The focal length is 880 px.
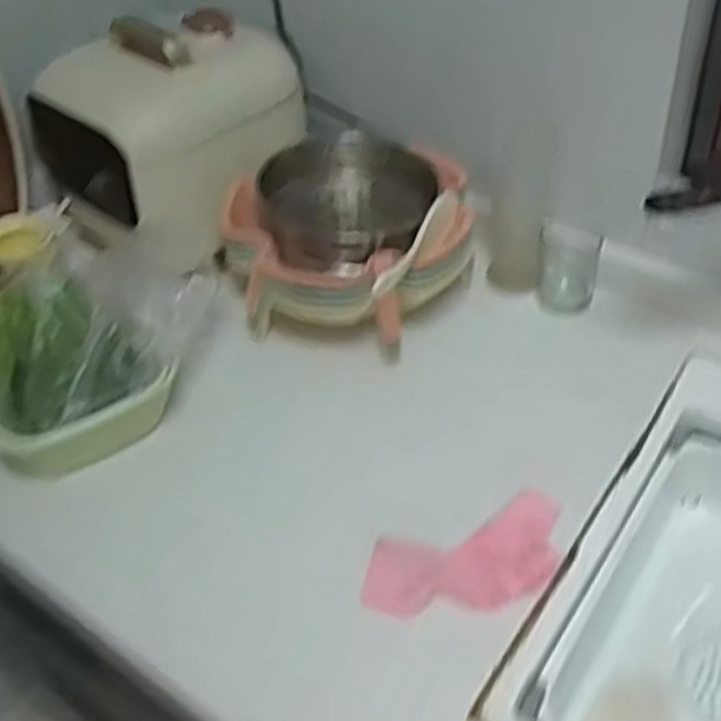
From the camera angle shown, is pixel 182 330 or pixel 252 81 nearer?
pixel 182 330

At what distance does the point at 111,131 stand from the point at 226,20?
19.1 centimetres

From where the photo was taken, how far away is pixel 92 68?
92.1cm

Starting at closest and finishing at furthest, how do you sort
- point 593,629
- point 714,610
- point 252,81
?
point 593,629 → point 714,610 → point 252,81

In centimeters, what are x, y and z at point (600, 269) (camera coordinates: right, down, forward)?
(26.5, -10.2, 94.5)

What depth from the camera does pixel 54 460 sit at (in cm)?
81.5

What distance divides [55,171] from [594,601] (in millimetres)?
777

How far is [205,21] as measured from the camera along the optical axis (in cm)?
94.6

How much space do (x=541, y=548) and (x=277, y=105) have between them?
0.570m

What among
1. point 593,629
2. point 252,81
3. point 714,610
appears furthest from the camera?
point 252,81

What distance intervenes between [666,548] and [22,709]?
3.858 ft

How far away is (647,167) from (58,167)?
0.689 m

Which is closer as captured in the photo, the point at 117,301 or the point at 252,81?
the point at 117,301

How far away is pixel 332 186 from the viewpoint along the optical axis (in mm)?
953

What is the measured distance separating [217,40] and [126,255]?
10.44 inches

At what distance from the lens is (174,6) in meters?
1.136

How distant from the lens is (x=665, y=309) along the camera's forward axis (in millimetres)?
933

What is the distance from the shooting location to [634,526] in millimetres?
794

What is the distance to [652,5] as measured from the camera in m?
0.778

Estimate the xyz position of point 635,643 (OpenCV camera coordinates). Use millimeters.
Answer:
(251, 254, 817)

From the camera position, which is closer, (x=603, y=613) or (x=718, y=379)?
(x=603, y=613)

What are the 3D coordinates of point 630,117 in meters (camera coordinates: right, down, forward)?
(0.282, -0.253, 0.872)

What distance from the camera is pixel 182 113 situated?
919mm
